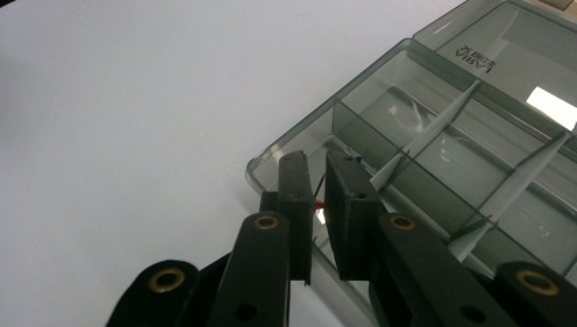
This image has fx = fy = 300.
The camera sees the spot at 423,37 at a depth of 203 millimetres.
Of the two, the box seen at 327,104 and the spot at 238,75, the farther is the spot at 238,75.
In camera coordinates, the spot at 177,83 has a depth of 234 millimetres.
Relative to the camera, the spot at 187,311 sits at a depth of 52 millimetres.
The scene depth at the spot at 300,229 is 78 millimetres.
